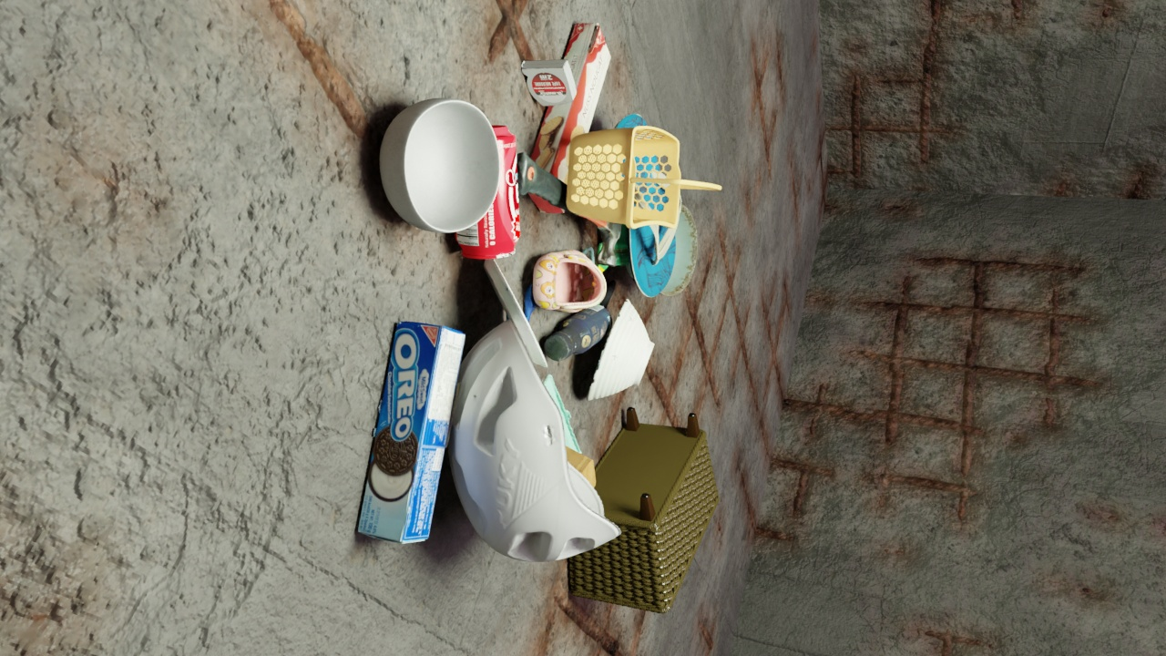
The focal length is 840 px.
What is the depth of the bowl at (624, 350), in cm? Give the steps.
Edges: (627, 300), (590, 401)
Physical size ~ 17.4 cm
Size in pixels = sqrt((627 - 590)**2 + (401 - 300)**2) = 108 px
Depth = focal length * physical size / size in pixels = 840 * 17.4 / 108 = 135.3 cm
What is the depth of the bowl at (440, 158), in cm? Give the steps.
Edges: (439, 99), (439, 232)
Physical size ~ 13.6 cm
Size in pixels = 232 - 99 = 133 px
Depth = focal length * physical size / size in pixels = 840 * 13.6 / 133 = 85.9 cm
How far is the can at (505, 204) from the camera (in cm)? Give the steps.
Edges: (508, 128), (464, 257)
Physical size ~ 15.4 cm
Size in pixels = sqrt((508 - 464)**2 + (257 - 128)**2) = 136 px
Depth = focal length * physical size / size in pixels = 840 * 15.4 / 136 = 95.1 cm
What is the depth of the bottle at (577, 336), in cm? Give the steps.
Edges: (546, 356), (609, 312)
Physical size ~ 11.5 cm
Size in pixels = sqrt((609 - 546)**2 + (356 - 312)**2) = 77 px
Depth = focal length * physical size / size in pixels = 840 * 11.5 / 77 = 125.5 cm
